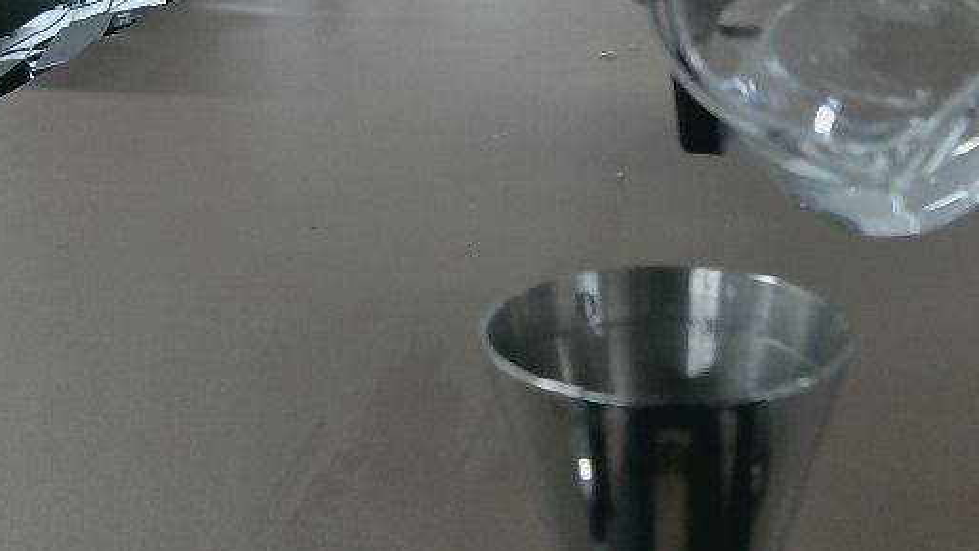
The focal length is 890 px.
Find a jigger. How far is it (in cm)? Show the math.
Location: (652, 460)
Edge pixels: (520, 437), (819, 437)
Span in pixels = 819 - 520 = 299 px
Actual span ≈ 3.7 cm
Depth = focal length · actual span / span in pixels = 890 · 3.7 / 299 = 11.0 cm
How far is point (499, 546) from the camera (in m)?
0.310
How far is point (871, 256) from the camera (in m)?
0.458
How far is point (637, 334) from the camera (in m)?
0.135
